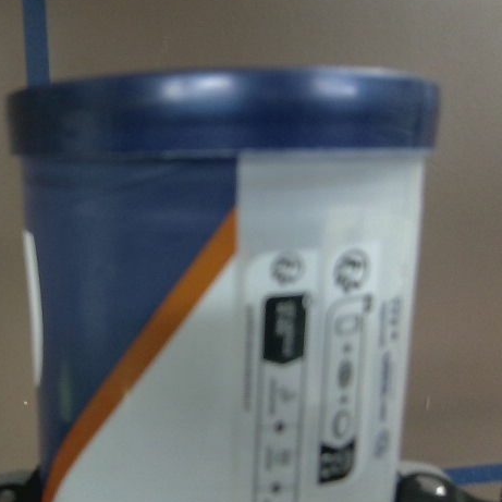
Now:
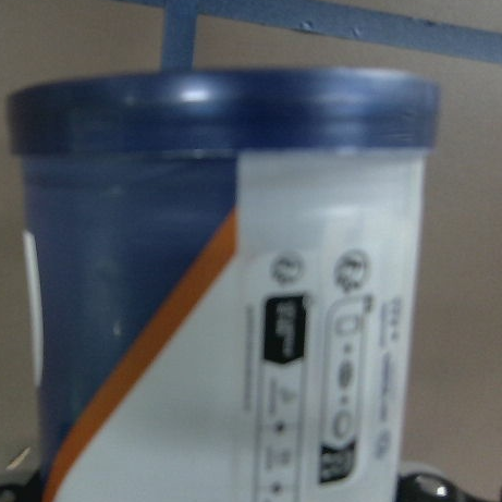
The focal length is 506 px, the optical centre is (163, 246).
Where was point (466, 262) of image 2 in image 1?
hidden
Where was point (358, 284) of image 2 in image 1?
moved
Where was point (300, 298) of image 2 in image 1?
moved
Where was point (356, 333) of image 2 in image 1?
moved
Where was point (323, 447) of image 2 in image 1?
moved
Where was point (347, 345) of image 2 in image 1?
moved
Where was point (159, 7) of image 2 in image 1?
out of view
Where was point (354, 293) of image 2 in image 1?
moved
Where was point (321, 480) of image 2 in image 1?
moved
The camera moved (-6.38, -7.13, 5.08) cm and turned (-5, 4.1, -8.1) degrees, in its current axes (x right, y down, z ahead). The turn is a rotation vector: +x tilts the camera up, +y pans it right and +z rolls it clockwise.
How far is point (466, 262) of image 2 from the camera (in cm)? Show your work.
In image 1: hidden, so can't triangulate
Depth by eye ≈ 18.1 cm
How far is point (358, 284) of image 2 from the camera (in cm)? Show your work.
In image 1: it moved, so can't triangulate
Depth by eye ≈ 10.8 cm
